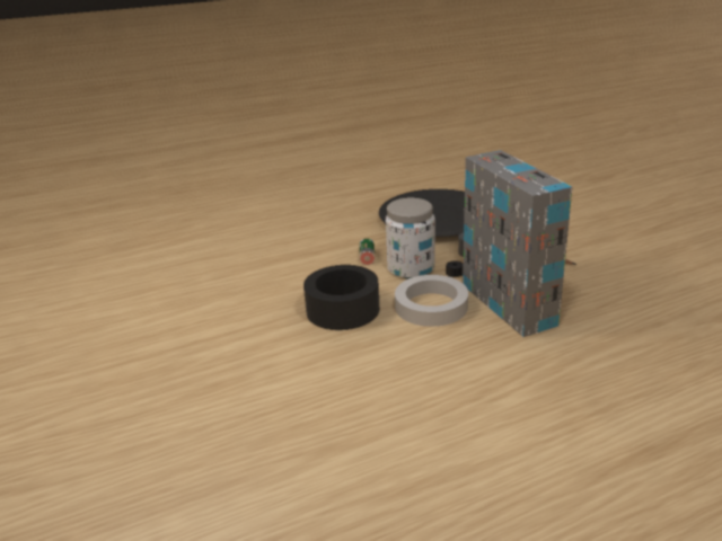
The jar at column 410, row 238 is at a depth of 107 centimetres.
The camera sees the battery at column 367, row 251 at a depth of 115 centimetres.
The depth of the box at column 516, row 240 is 91 centimetres.
